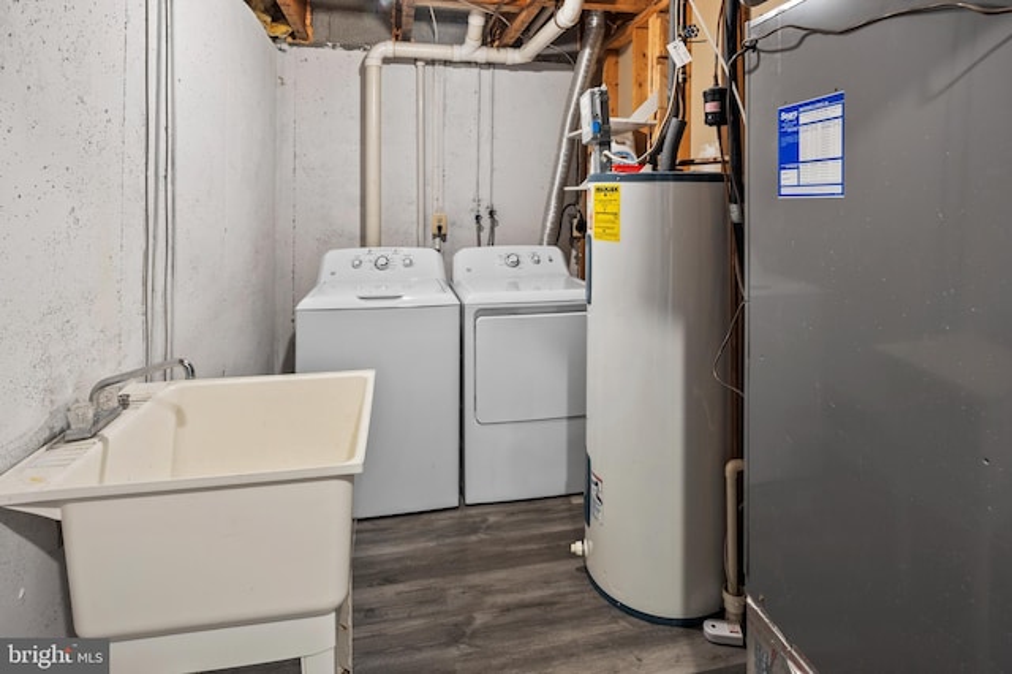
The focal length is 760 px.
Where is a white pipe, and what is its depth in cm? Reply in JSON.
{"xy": [419, 147], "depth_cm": 394.0}
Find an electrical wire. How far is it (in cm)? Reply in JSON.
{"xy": [725, 347], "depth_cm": 226.8}
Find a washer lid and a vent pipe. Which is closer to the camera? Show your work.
Washer lid: pixel (378, 295), depth ≈ 312.9 cm
Vent pipe: pixel (571, 122), depth ≈ 378.7 cm
Depths: 312.9 < 378.7
Closer to the camera: washer lid
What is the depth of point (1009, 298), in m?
1.289
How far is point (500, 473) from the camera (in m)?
3.129
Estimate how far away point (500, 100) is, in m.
4.027
